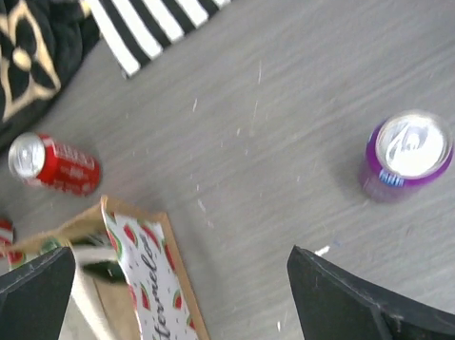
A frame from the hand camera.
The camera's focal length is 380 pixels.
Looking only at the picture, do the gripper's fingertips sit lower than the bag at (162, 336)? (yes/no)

No.

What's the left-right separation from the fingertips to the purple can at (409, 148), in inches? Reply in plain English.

The sideways correction needed to align the end effector with the purple can at (409, 148) is 7.2in to the right.

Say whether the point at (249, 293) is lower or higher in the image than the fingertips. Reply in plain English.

In the image, the point at (249, 293) appears lower than the fingertips.

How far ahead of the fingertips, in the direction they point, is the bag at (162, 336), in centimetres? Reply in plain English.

Ignoring sideways offset, the bag at (162, 336) is ahead of the fingertips along the gripper's axis by 6.5cm.

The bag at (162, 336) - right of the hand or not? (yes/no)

No.

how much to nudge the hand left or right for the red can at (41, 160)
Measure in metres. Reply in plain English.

The off-center distance of the red can at (41, 160) from the gripper centerline is 0.164m to the left.

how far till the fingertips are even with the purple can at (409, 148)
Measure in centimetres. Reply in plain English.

The remaining forward travel before the fingers are even with the purple can at (409, 148) is 15.0cm.

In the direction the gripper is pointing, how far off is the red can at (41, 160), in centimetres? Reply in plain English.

In the pointing direction, the distance still to close between the jaws and the red can at (41, 160) is 23.9cm.

